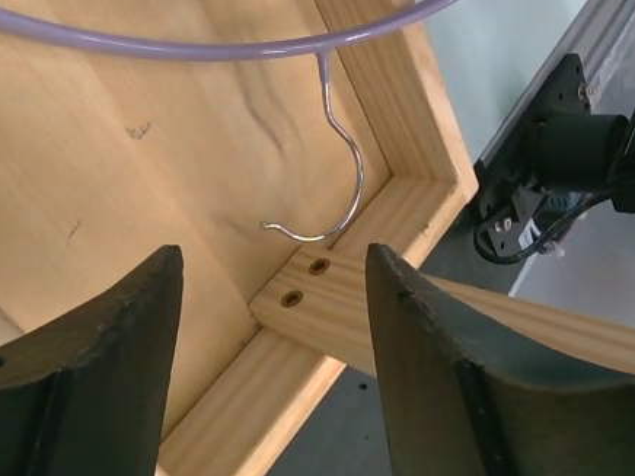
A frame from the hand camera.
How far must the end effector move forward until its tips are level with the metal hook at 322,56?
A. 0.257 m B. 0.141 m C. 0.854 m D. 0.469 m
B.
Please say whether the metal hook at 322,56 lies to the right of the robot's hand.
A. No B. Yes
B.
